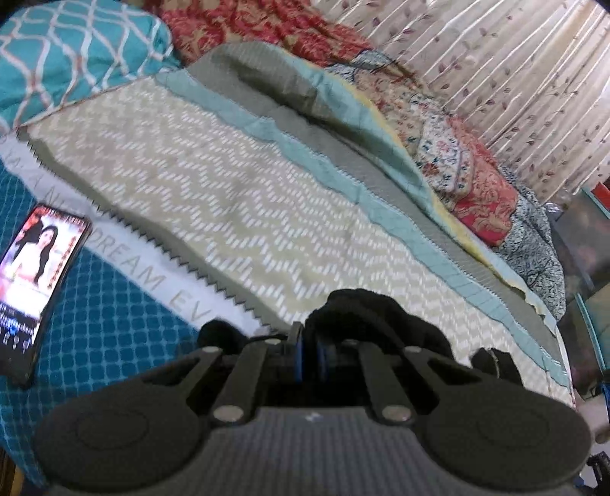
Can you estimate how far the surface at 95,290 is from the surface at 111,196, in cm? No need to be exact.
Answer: Around 10 cm, point to point.
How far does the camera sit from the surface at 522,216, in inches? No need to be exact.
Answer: Around 27 in.
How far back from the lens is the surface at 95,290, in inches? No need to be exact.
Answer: It's about 7 in away.
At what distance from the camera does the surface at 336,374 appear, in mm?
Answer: Roughly 94 mm from the viewpoint.
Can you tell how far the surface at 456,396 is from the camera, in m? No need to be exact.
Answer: Approximately 0.06 m.
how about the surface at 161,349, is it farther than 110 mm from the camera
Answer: yes
